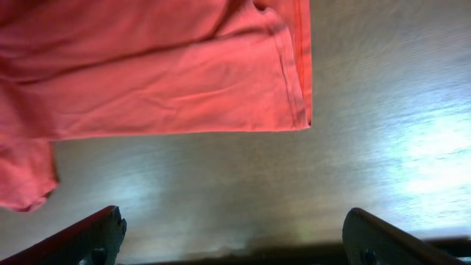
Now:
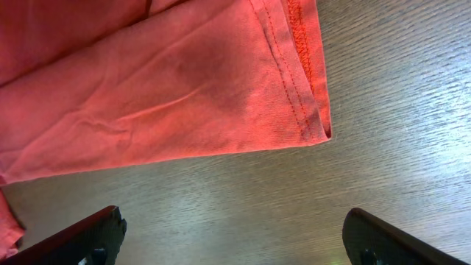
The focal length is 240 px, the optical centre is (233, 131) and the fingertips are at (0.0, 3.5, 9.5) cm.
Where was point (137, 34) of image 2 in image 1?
[203, 47]
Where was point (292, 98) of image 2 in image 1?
[291, 100]
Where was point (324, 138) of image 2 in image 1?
[307, 126]
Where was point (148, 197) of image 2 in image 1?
[175, 161]
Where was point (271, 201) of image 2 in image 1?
[265, 170]
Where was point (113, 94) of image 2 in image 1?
[173, 82]
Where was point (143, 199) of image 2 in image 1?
[171, 162]
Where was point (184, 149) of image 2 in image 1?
[215, 125]
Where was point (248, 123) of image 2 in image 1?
[261, 112]
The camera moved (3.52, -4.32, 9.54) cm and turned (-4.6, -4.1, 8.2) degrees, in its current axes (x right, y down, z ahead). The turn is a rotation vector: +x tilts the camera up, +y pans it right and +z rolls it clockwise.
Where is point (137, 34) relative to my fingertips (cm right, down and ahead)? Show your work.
In image 1: (203, 47)
Lens distortion: small
Corrected for the turn = (203, 47) rotated by (4.6, 4.1, -8.2) degrees = (206, 30)
Parallax in x = 206 - 137 = 69 px
Pixels from centre = 206 - 233 = -27 px
Depth = (focal length · move right - pixels from centre · move ahead) / parallax = (240 · 3.52 - (-27) · 9.54) / 69 = (844.8 - (-257.58)) / 69 = 1102.38 / 69 = 16.0 cm
Right of the camera = (x - centre x) · depth / focal length = (137 - 233) · 16.0 / 240 = -6.4 cm
Down from the camera = (y - centre y) · depth / focal length = (34 - 131) · 16.0 / 240 = -6.5 cm
Offset = (right, down, depth) - fingertips = (-6.4, -6.5, 16.0) - (0.0, 3.5, 9.5) = (-6.4, -10.0, 6.5) cm
Would closing now pinch that exact spot? no
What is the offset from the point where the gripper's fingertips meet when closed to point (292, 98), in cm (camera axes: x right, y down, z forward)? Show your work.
In image 1: (291, 100)
Lens distortion: small
Corrected for the turn = (291, 100) rotated by (4.6, 4.1, -8.2) degrees = (304, 70)
Parallax in y = 70 - 98 = -28 px
Pixels from centre = 70 - 131 = -61 px
Depth = (focal length · move down - pixels from centre · move ahead) / parallax = (240 · (-4.32) - (-61) · 9.54) / (-28) = (-1036.8 - (-581.94)) / (-28) = -454.86 / (-28) = 16.2 cm
Right of the camera = (x - centre x) · depth / focal length = (292 - 233) · 16.2 / 240 = 4.0 cm
Down from the camera = (y - centre y) · depth / focal length = (98 - 131) · 16.2 / 240 = -2.2 cm
Offset = (right, down, depth) - fingertips = (4.0, -2.2, 16.2) - (0.0, 3.5, 9.5) = (4.0, -5.7, 6.7) cm
Would closing now pinch that exact spot? no
